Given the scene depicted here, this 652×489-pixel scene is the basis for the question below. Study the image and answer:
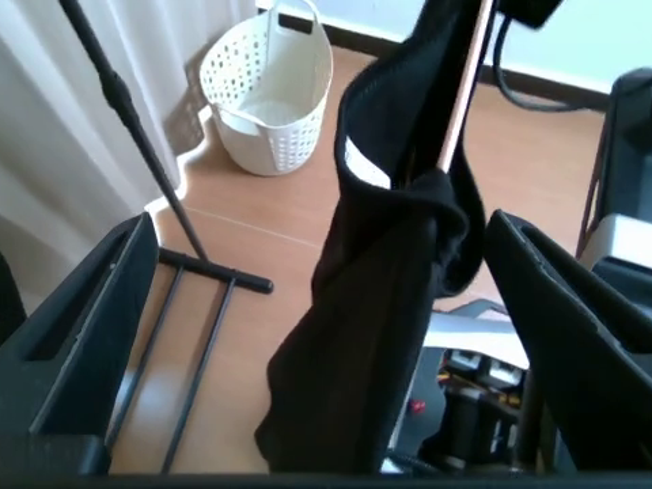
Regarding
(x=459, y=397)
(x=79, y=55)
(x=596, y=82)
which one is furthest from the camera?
(x=596, y=82)

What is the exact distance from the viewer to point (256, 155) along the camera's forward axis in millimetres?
1348

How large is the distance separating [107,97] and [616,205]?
643mm

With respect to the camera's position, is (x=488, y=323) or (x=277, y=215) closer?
(x=488, y=323)

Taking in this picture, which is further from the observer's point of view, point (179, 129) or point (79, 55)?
point (179, 129)

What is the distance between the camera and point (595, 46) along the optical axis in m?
1.469

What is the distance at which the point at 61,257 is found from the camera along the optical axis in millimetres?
927

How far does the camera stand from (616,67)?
151.4 cm

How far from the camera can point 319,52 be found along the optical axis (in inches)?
53.17

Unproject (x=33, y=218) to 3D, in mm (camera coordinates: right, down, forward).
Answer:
(-574, -52, 820)

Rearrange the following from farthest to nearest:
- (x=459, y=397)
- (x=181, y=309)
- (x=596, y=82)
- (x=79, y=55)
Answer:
(x=596, y=82) > (x=181, y=309) > (x=459, y=397) > (x=79, y=55)

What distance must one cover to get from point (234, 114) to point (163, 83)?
0.820ft

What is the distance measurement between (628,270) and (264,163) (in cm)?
108.5

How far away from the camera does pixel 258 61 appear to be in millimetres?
1458

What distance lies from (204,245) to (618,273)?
1.141m

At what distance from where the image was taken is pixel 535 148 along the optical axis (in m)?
1.606

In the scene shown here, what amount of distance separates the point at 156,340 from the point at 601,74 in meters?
1.683

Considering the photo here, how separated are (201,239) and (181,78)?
491 mm

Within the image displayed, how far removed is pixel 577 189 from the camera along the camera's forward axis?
5.078 feet

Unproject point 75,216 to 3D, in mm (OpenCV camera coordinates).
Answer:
(-585, -65, 986)

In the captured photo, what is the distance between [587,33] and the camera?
143.8 centimetres

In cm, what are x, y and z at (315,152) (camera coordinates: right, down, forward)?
(-3.8, -31.8, 153.7)

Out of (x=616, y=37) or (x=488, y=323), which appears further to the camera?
(x=616, y=37)
